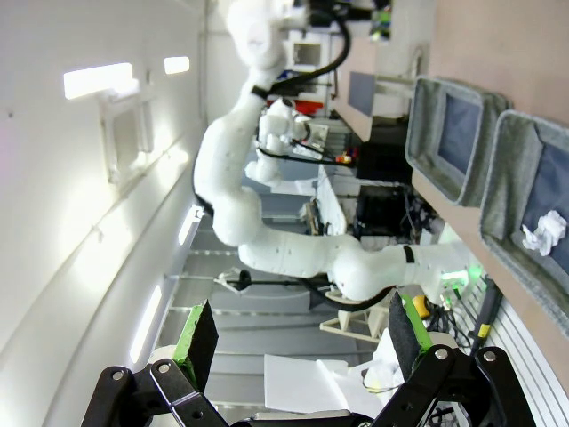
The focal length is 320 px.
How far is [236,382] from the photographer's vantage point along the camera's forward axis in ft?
9.69

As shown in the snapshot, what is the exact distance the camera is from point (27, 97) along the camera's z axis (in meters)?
1.36

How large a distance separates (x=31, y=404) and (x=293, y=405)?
5.332 feet

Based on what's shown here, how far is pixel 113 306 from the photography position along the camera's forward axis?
2.52 meters

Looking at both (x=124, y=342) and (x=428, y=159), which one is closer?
(x=428, y=159)

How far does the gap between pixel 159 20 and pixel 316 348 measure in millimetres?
4271

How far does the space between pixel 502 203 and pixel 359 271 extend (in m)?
0.40

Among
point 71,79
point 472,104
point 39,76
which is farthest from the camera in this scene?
point 71,79

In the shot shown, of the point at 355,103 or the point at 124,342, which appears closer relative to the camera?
the point at 355,103

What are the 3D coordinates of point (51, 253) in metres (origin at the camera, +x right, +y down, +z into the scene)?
(-1.470, 0.192, 1.691)

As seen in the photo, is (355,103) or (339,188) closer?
(355,103)

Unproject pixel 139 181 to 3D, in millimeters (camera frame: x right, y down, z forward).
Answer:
(-1458, -419, 3062)

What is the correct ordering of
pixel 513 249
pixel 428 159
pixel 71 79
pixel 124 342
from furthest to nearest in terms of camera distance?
pixel 124 342 > pixel 71 79 > pixel 428 159 > pixel 513 249

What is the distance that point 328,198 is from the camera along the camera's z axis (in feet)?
8.21

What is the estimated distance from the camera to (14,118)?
1.28 meters

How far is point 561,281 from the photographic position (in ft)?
1.13

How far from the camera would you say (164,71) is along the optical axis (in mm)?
3630

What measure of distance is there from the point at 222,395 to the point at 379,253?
8.730 feet

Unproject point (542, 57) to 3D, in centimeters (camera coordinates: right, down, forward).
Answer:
(41.6, -26.6, 35.1)

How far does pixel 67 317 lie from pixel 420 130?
7.477ft

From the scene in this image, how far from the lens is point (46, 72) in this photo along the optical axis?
149.5cm

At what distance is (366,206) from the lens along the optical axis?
285.0 centimetres

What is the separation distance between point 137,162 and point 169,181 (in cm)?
97.5
